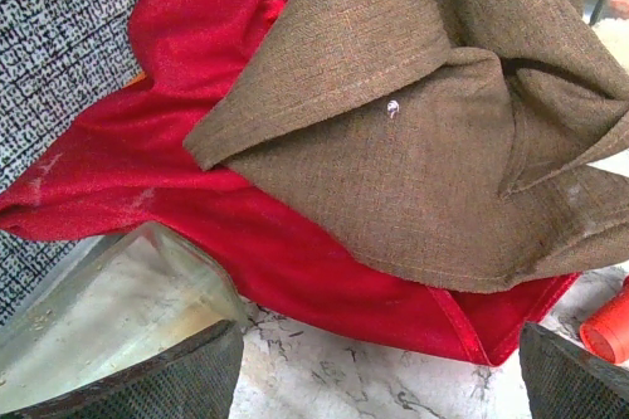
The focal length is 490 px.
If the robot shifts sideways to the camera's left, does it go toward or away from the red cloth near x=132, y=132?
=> toward
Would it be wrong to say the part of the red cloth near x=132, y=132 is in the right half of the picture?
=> yes
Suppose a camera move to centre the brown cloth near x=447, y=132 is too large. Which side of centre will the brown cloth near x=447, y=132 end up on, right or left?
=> left
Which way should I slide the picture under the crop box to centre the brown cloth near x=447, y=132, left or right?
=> left
